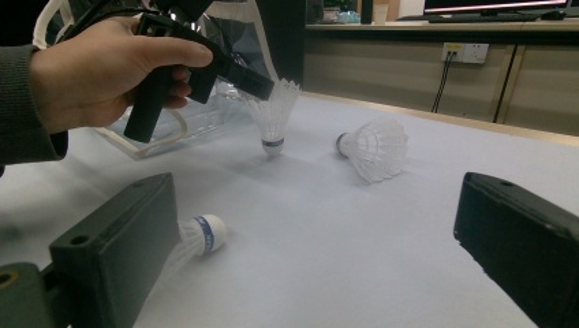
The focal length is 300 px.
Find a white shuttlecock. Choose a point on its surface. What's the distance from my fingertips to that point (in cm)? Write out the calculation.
Where the fingertips would meet: at (312, 186), depth ≈ 11.2 cm
White shuttlecock: at (384, 153), depth ≈ 30.7 cm
Forward = object depth - fingertip depth = 30.7 - 11.2 = 19.5 cm
Right of the fingertips ≈ 9.0 cm
Down from the fingertips ≈ -1.9 cm
Straight-line distance = sqrt(forward^2 + right^2 + down^2) = sqrt(19.5^2 + 9.0^2 + (-1.9)^2) = 21.6 cm
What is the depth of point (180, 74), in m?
0.266
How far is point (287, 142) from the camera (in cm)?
37.7
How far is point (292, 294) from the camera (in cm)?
17.7
